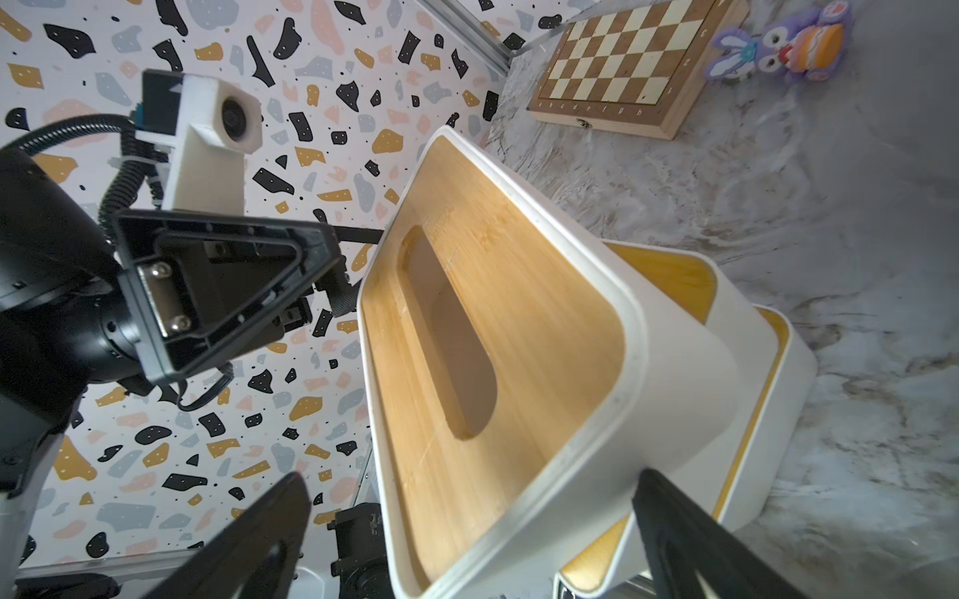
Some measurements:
<question>Would you need to slide right to line up with the chessboard @ 624,80? Answer yes or no.</question>
<answer>yes</answer>
<question>What lateral offset do the fingertips have to make up to be aligned with the small purple plush toy @ 800,48 (centimetres)? Count right as positive.</question>
<answer>+23.6</answer>
<question>How much more forward travel do the fingers need to be level with the small purple plush toy @ 800,48 (centimetres)?</question>
<answer>23.2</answer>
<question>How far does the hand need to go straight ahead to be even with the chessboard @ 624,80 (centimetres)?</question>
<answer>37.5</answer>
